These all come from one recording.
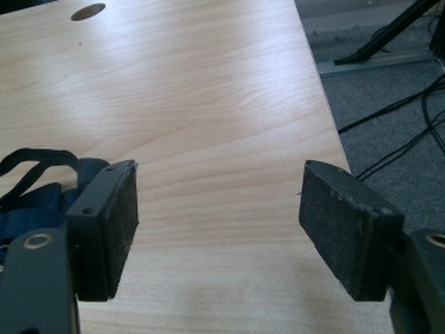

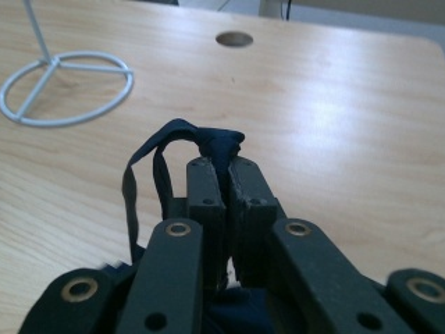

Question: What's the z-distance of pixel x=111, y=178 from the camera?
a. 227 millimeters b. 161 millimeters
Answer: a

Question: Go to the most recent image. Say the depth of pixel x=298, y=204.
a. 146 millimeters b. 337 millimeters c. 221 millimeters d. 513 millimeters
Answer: c

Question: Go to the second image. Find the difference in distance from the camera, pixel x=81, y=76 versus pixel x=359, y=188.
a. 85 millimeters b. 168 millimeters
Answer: a

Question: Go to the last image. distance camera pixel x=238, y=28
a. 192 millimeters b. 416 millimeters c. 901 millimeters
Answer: b

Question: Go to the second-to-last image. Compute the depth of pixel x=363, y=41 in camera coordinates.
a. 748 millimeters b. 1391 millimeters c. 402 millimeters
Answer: b

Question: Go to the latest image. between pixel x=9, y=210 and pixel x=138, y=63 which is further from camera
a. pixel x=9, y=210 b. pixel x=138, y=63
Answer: b

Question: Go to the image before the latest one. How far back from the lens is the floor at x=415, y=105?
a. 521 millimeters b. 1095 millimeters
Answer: b

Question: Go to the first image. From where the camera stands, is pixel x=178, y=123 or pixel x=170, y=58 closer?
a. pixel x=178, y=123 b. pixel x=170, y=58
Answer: a

